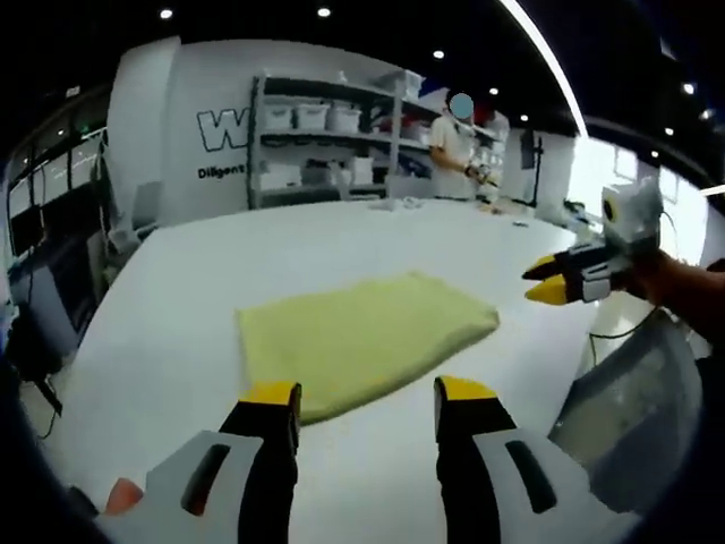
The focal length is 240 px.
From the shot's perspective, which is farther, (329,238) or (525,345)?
(329,238)

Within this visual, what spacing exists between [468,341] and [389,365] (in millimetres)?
123

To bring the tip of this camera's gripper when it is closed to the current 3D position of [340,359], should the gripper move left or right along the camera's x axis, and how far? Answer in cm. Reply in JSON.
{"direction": "left", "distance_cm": 3.0}

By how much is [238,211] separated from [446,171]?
2137 mm

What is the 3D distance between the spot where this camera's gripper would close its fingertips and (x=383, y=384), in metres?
0.14

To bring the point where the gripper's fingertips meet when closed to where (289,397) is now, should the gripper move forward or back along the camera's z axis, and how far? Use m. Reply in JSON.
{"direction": "back", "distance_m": 0.037}

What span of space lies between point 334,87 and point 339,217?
1966 millimetres

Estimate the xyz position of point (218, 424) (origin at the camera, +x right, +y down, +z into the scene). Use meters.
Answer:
(-0.151, 0.153, 0.171)

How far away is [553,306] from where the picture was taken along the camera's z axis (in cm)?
40.7

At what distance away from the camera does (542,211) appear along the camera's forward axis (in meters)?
2.60

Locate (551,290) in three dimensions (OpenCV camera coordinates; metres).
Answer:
(0.189, 0.019, 0.196)

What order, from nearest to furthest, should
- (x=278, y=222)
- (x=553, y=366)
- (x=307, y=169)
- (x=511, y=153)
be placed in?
(x=553, y=366) → (x=278, y=222) → (x=307, y=169) → (x=511, y=153)

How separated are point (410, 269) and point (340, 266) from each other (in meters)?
0.15

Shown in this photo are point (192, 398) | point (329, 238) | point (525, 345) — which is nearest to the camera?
point (192, 398)

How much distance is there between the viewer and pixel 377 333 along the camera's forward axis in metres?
0.32

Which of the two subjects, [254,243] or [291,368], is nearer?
[291,368]

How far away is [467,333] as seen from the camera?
1.009 feet

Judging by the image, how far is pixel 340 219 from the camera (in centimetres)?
89.5

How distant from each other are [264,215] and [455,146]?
143.4cm

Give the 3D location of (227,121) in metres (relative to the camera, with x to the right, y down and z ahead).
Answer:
(-1.481, -1.577, 1.846)

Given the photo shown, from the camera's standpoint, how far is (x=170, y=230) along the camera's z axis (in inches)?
28.33

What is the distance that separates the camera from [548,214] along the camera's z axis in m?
2.57

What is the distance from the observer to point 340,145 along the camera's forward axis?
272.3cm

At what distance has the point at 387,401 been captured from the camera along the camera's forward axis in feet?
0.75

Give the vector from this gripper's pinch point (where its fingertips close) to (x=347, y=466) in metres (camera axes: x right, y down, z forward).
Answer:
(-0.016, 0.118, 0.035)

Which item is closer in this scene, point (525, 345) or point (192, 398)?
point (192, 398)

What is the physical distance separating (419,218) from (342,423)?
932 mm
